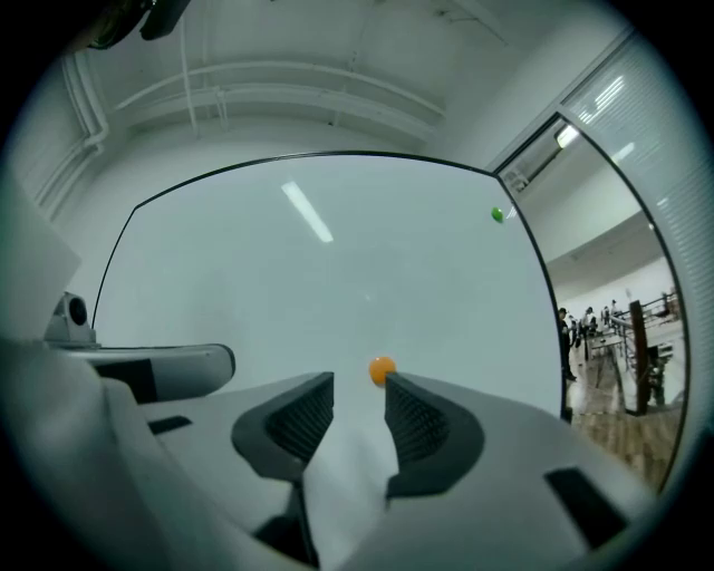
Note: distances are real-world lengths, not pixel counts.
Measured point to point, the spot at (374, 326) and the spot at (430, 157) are 41.2cm apart.
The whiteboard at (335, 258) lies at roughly 22.2cm from the camera.
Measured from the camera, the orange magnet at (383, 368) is 17.5cm away.
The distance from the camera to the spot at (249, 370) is 16.7cm.
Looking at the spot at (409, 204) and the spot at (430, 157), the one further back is the spot at (430, 157).
